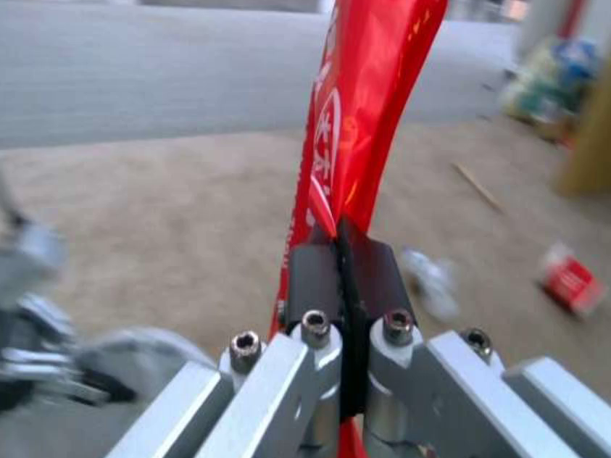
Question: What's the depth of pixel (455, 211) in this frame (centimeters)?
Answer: Depth: 109.3 cm.

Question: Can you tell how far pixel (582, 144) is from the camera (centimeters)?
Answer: Looks like 122.8 cm.

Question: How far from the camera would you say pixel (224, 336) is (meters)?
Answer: Roughly 0.693 m from the viewpoint.

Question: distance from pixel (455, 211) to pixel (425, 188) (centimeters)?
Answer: Around 12.4 cm.

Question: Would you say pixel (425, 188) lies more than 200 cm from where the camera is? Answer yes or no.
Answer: No.

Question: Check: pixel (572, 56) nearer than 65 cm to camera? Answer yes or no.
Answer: No.

